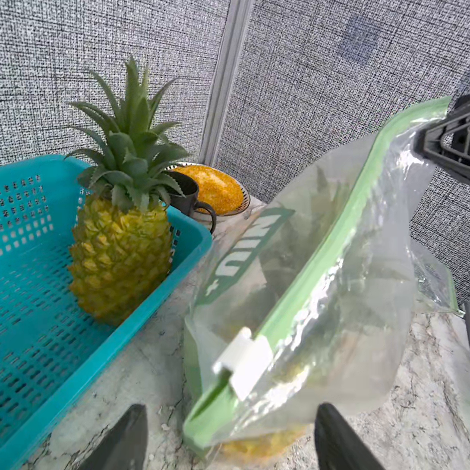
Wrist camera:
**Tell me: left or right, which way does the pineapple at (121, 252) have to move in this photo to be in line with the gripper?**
right

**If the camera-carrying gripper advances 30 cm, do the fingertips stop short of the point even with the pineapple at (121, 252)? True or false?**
false

